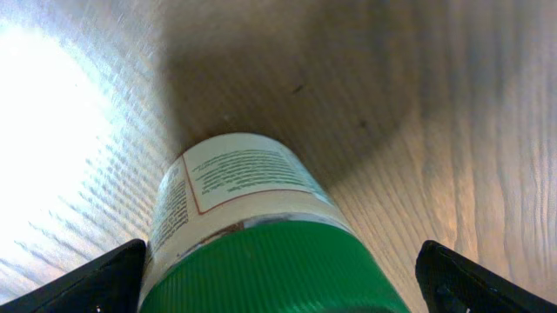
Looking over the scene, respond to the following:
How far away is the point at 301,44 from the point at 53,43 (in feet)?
0.273

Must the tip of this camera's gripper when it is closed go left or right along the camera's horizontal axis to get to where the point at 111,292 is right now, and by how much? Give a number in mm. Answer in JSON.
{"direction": "left", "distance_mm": 46}

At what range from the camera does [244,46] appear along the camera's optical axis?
0.104 metres

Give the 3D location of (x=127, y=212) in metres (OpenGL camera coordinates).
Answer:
(-0.066, -0.024, -0.121)

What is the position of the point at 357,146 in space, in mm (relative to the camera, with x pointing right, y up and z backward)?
(37, 5, -139)

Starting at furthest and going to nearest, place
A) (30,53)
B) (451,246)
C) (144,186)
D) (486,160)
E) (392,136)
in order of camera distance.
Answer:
(451,246) > (486,160) > (392,136) > (144,186) > (30,53)

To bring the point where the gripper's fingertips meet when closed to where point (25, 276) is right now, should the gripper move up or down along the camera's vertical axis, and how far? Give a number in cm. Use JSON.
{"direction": "down", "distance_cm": 1.8}

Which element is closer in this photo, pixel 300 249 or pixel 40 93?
pixel 300 249

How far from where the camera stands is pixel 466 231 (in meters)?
0.197

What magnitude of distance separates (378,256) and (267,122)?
121mm

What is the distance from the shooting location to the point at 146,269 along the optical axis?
0.253ft

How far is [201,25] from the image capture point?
98 millimetres

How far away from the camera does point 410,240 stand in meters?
0.184

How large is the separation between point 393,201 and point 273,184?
10.4cm

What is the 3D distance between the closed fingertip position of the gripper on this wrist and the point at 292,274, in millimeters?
37

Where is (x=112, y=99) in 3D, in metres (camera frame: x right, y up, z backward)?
(-0.060, 0.020, -0.100)

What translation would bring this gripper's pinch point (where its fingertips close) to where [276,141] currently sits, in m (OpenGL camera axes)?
(-0.001, 0.041, -0.030)

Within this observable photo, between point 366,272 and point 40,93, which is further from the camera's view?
point 40,93

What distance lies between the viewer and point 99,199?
11.5cm

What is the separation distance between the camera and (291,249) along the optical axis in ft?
0.211

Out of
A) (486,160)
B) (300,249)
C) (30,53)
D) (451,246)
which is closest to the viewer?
(300,249)

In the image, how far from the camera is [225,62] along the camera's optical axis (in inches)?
4.14

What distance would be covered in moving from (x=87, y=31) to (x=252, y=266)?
0.090 m

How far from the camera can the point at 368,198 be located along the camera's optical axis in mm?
157

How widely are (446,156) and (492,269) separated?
0.144m

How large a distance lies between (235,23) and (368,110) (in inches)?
2.76

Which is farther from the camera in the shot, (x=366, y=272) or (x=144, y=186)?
(x=144, y=186)
